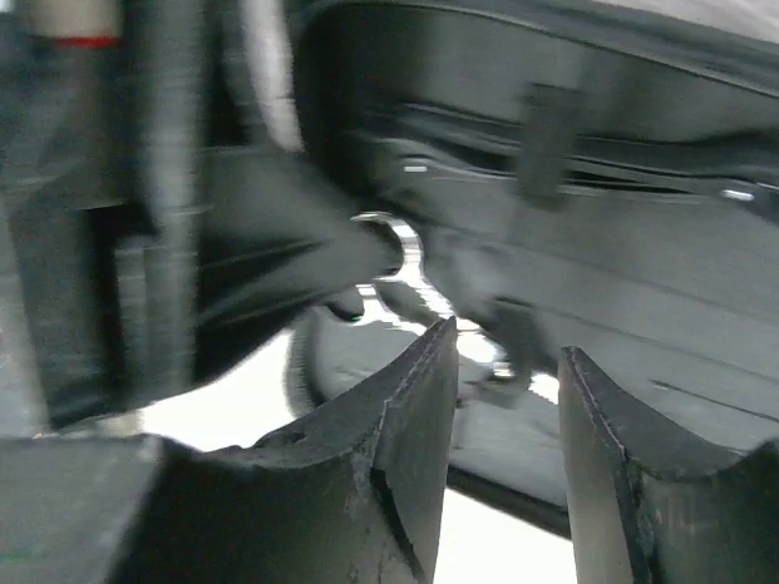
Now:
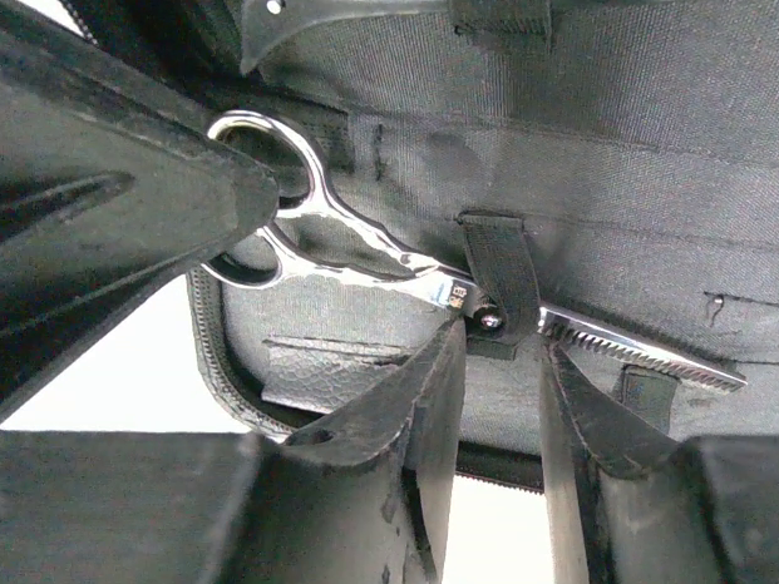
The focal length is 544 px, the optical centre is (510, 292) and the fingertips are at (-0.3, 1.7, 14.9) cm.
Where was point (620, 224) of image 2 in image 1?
[600, 323]
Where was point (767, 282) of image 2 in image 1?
[697, 380]
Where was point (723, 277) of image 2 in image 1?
[667, 372]
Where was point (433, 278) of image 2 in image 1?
[470, 342]
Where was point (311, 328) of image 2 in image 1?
[371, 363]
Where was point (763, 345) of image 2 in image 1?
[692, 426]
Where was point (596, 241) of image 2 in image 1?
[582, 331]
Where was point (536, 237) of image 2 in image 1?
[542, 322]
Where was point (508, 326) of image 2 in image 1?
[515, 380]
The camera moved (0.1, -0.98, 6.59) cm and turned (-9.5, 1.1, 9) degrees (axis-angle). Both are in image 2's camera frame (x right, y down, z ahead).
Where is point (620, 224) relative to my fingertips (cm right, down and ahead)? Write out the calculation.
Same point in image 1: (600, 323)
Lens distortion: small
Without the rotation = (600, 323) rotated by (9.5, -1.1, -9) degrees = (587, 219)
Shift in x = 587 - 620 = -33 px
Pixels from centre = 587 - 510 = 77 px
Depth = (focal length * move right - pixels from centre * move ahead) / shift = (544 * 0.1 - 77 * 6.59) / (-33) = (54.4 - 507.43) / (-33) = -453.03 / (-33) = 13.7 cm
Right of the camera = (x - centre x) * depth / focal length = (620 - 510) * 13.7 / 544 = 2.8 cm
Down from the camera = (y - centre y) * depth / focal length = (224 - 292) * 13.7 / 544 = -1.7 cm
From the fingertips = (right, down, depth) - fingertips = (2.8, -1.7, 13.7) - (-0.3, 1.7, 14.9) = (3.1, -3.4, -1.2) cm
Between the fingers? no
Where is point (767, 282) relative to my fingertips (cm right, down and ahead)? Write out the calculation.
Same point in image 1: (697, 380)
Lens distortion: small
Without the rotation = (697, 380) rotated by (9.5, -1.1, -9) degrees = (688, 260)
Shift in x = 688 - 767 = -79 px
Pixels from centre = 688 - 510 = 178 px
Depth = (focal length * move right - pixels from centre * move ahead) / shift = (544 * 0.1 - 178 * 6.59) / (-79) = (54.4 - 1173.02) / (-79) = -1118.62 / (-79) = 14.2 cm
Right of the camera = (x - centre x) * depth / focal length = (767 - 510) * 14.2 / 544 = 6.7 cm
Down from the camera = (y - centre y) * depth / focal length = (282 - 292) * 14.2 / 544 = -0.3 cm
From the fingertips = (right, down, depth) - fingertips = (6.7, -0.3, 14.2) - (-0.3, 1.7, 14.9) = (7.0, -2.0, -0.7) cm
Between the fingers? no
